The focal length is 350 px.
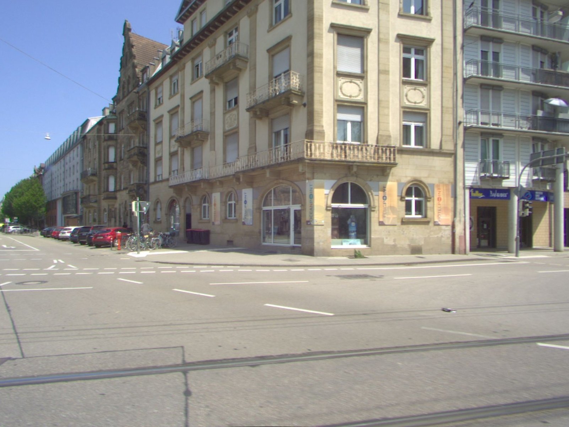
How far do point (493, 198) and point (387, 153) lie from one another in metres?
8.21

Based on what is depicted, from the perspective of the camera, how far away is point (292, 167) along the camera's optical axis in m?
19.0

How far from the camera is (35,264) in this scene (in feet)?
46.0

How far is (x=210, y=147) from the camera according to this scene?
2591 cm

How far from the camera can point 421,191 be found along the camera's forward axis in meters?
23.3

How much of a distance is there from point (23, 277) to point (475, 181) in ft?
73.0

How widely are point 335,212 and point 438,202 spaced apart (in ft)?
19.0

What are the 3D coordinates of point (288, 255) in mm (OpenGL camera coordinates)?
(185, -2044, -17649)

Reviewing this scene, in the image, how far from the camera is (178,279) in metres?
10.4

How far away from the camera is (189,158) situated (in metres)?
28.6

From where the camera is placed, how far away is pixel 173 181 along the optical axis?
29.2 meters

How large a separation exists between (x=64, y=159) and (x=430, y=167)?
77.7 meters

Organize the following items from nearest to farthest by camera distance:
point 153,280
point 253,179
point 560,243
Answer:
point 153,280, point 253,179, point 560,243

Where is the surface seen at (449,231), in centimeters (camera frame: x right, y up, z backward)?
(927, -98, -2014)

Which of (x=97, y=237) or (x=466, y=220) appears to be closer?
(x=466, y=220)

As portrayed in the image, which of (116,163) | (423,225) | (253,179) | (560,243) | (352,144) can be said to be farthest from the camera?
(116,163)

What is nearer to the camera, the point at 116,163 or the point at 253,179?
the point at 253,179

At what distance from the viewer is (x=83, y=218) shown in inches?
2264

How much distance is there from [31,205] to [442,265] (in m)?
88.3

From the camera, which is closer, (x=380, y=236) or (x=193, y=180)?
(x=380, y=236)

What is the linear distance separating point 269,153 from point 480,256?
13.2 m

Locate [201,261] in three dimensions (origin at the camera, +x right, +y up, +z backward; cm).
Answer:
(-371, -207, -1536)

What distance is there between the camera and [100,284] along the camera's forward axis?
29.7 ft
